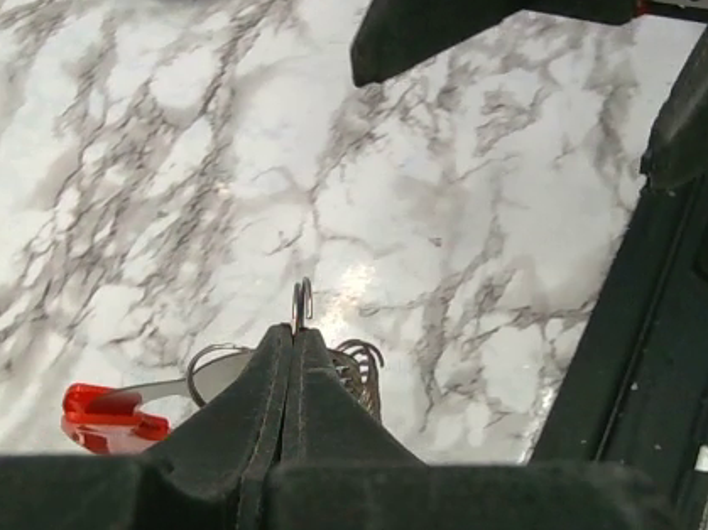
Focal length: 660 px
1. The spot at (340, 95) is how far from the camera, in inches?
That's 19.6 inches.
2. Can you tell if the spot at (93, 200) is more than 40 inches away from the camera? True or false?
false
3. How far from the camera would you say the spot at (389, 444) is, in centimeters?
Somewhere near 8.4 centimeters.
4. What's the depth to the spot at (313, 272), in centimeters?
Depth: 42.5 centimeters.
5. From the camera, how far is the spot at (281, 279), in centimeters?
The depth is 42.1 centimeters.
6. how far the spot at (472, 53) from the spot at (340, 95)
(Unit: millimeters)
roughly 117 millimeters
